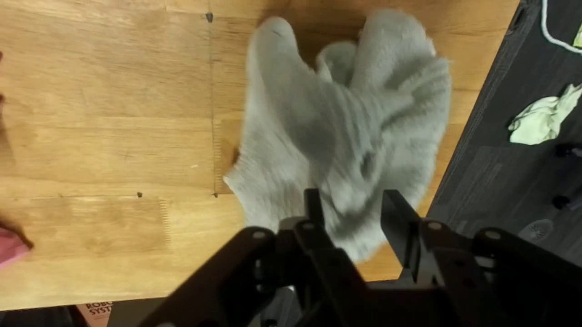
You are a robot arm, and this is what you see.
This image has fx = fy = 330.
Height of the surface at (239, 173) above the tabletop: 2 centimeters
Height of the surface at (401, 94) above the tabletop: 6 centimeters
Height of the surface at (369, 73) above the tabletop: 5 centimeters
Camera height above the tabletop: 25 centimeters
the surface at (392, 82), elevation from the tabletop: 6 centimeters
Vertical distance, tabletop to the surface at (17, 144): 0 centimeters
